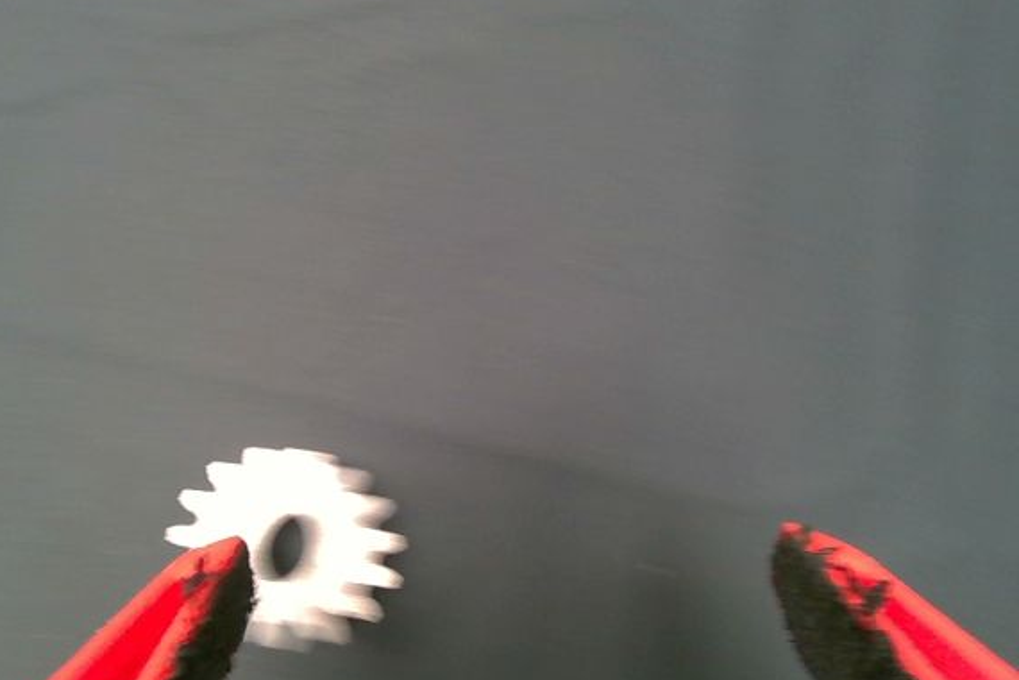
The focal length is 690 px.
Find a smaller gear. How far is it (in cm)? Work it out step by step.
Position in the image: (270, 491)
Opposite edges: (233, 463), (357, 618)
Apparent span = √((357 - 233)² + (618 - 463)²) = 198 px
Physical span ≈ 4.3 cm
Depth = focal length · physical span / apparent span = 690 · 4.3 / 198 = 15.0 cm
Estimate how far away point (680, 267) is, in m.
0.183
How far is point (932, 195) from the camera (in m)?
0.187
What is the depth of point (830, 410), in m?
0.178
